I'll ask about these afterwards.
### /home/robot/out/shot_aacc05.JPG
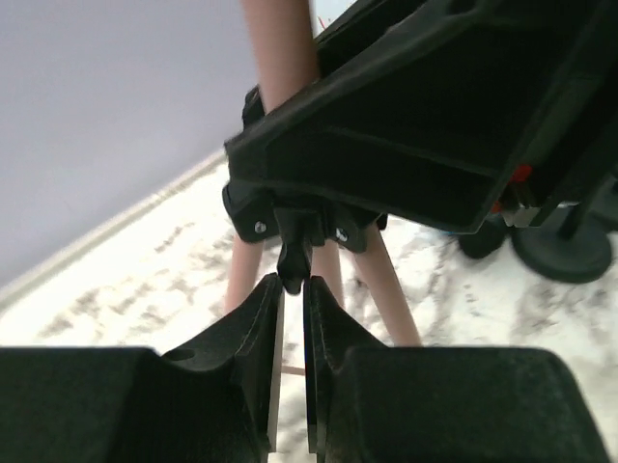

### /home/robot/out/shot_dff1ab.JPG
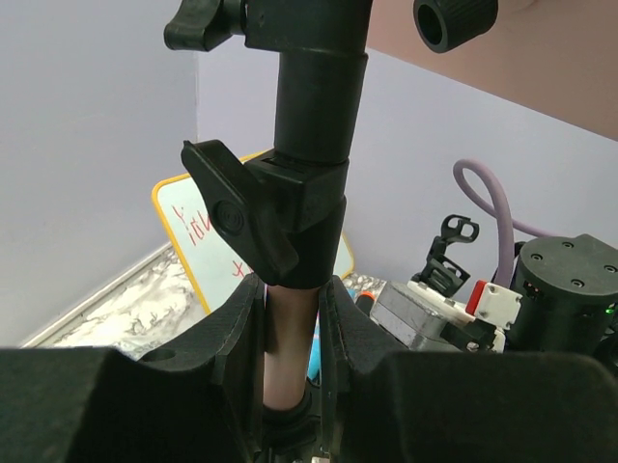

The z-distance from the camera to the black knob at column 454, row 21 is 9.7cm.
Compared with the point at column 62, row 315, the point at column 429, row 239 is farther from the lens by 15.7cm.
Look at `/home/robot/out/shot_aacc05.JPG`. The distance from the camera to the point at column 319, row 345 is 7.9cm.
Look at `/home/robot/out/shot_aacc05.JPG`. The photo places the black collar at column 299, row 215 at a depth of 13.3cm.
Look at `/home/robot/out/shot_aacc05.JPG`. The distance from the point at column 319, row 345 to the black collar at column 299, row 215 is 6.2cm.
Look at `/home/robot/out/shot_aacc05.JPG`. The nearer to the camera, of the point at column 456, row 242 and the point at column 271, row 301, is the point at column 271, row 301.
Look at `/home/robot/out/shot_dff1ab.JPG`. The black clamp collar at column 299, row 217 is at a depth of 9.5cm.
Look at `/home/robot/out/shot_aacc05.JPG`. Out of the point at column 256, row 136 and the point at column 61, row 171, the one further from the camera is the point at column 61, row 171.
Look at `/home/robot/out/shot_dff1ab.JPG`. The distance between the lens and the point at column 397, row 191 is 73.5cm.
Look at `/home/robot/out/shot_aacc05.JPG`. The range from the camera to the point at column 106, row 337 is 45.3cm.
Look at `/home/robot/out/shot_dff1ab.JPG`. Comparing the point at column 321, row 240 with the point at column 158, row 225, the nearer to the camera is the point at column 321, row 240.
